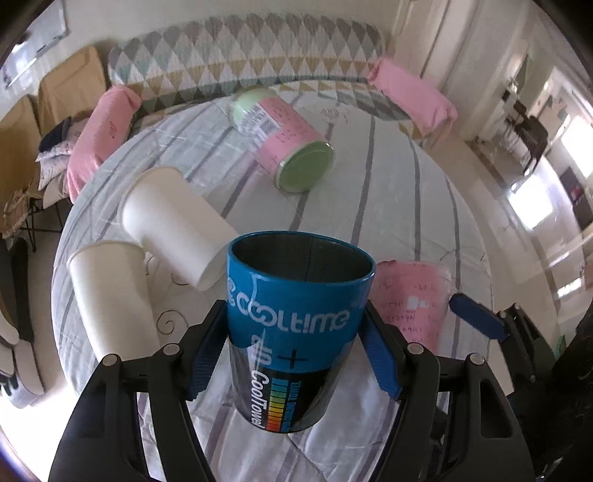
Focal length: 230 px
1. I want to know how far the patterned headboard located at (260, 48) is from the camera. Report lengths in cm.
About 81.3 cm from the camera.
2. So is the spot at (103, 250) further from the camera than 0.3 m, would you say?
No.
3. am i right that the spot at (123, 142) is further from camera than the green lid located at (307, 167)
Yes.
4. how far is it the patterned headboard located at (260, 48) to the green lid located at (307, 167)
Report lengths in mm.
1100 mm
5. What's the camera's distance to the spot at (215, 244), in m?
Estimated at 0.142 m.
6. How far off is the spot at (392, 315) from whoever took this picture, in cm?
13.4 cm or so.
